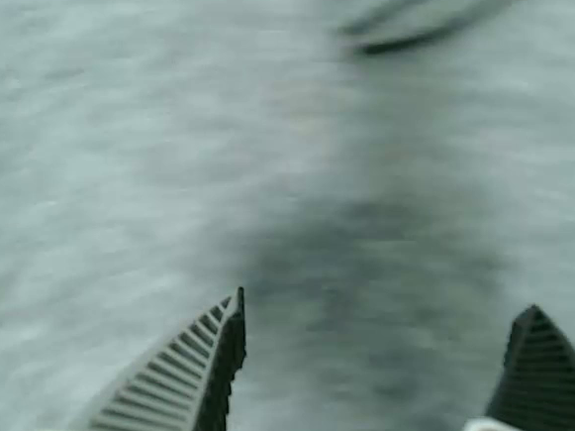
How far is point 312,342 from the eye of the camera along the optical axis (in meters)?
0.148

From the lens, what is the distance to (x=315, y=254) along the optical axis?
0.500ft

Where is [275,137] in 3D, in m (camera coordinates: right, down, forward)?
(-0.004, -0.028, 0.159)

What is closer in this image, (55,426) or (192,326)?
(192,326)

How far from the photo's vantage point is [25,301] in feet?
0.503

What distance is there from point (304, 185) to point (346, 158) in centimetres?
1.8

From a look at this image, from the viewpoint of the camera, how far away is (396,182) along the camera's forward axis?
155 millimetres

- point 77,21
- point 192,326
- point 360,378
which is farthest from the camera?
point 77,21

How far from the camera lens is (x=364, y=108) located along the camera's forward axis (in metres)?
0.159

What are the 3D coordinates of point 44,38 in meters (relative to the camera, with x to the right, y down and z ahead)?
(-0.091, -0.066, 0.168)

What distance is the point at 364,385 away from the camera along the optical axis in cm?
14.5

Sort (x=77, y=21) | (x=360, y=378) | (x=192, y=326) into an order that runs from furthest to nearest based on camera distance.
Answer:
(x=77, y=21) > (x=360, y=378) > (x=192, y=326)

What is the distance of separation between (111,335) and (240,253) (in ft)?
0.169

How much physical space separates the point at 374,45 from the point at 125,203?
4.16 inches

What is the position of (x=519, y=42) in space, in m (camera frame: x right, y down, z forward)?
(0.083, -0.062, 0.161)

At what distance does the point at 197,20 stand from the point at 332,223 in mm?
90

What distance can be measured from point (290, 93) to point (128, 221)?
0.240 feet

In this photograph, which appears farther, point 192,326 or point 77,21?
point 77,21

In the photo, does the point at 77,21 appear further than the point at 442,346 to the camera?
Yes

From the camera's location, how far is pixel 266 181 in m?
0.157

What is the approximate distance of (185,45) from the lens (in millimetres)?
165

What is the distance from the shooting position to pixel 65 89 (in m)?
0.164

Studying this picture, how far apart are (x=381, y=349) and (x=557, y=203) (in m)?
0.077
